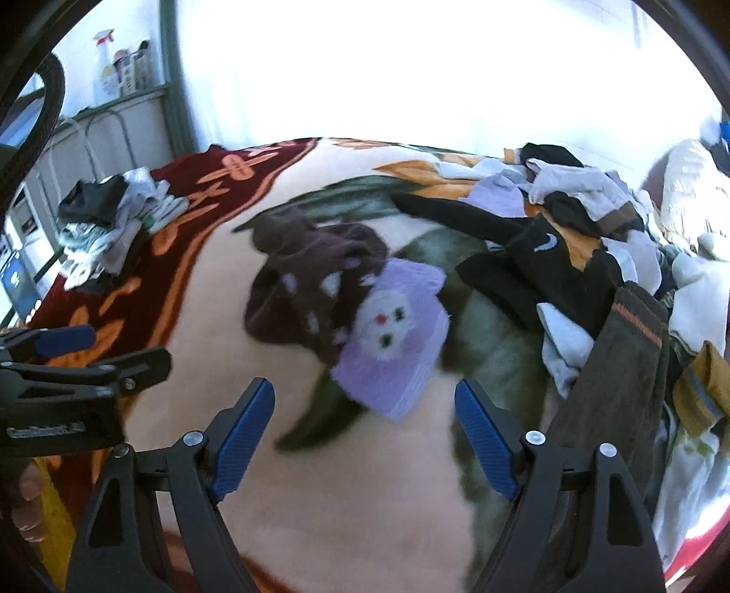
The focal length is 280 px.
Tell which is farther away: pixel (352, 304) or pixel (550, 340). pixel (550, 340)
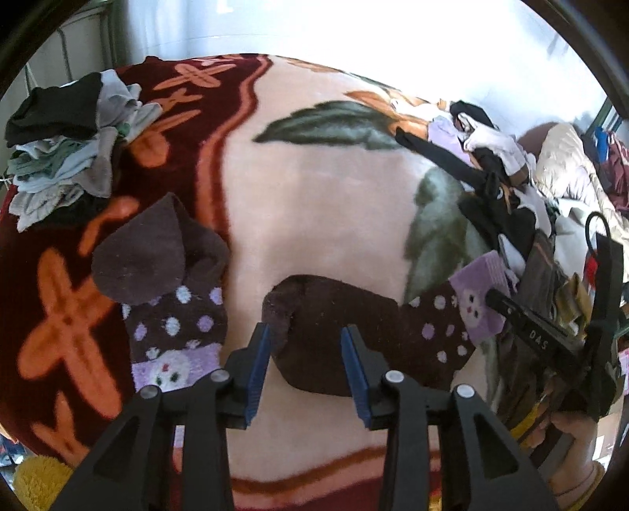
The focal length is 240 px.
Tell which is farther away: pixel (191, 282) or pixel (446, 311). pixel (446, 311)
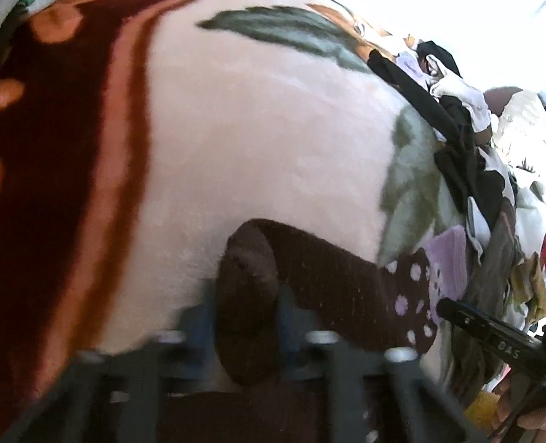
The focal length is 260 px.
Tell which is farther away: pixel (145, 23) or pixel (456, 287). pixel (456, 287)
